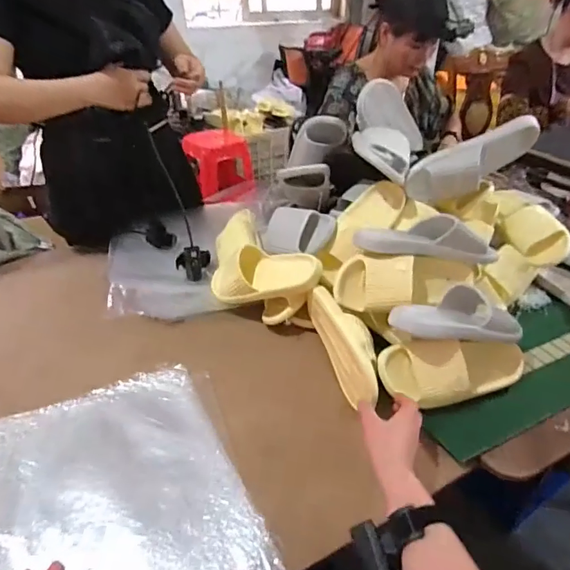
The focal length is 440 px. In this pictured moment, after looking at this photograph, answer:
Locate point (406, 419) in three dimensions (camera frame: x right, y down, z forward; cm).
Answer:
(16.3, 18.2, 57.2)

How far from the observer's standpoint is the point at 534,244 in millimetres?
955

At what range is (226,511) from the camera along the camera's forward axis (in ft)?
1.770

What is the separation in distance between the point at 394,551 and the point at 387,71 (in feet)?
4.758

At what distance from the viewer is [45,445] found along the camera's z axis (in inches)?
24.60

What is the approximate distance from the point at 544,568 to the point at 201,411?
44.62 inches

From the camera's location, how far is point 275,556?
49.3cm

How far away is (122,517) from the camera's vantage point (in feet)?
1.772

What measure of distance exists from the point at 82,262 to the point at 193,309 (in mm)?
422

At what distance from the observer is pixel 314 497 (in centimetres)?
56.1

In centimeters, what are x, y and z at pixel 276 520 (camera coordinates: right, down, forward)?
(-1.1, 31.1, 55.1)

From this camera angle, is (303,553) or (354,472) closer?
(303,553)

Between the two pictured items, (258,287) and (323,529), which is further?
(258,287)

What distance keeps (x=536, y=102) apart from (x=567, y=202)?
2.755 feet

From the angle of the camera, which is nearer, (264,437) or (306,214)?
(264,437)

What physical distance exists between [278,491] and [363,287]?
0.362m

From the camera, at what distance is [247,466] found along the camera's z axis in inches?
23.61

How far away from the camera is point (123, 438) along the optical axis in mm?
647

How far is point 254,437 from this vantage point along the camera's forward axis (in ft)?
2.072

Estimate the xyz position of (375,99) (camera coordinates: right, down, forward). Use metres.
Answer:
(0.194, -0.387, 0.974)

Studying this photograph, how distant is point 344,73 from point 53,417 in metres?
1.397

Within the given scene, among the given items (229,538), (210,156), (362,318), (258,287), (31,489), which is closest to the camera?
(229,538)

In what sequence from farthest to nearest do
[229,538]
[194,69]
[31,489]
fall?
[194,69] > [31,489] > [229,538]
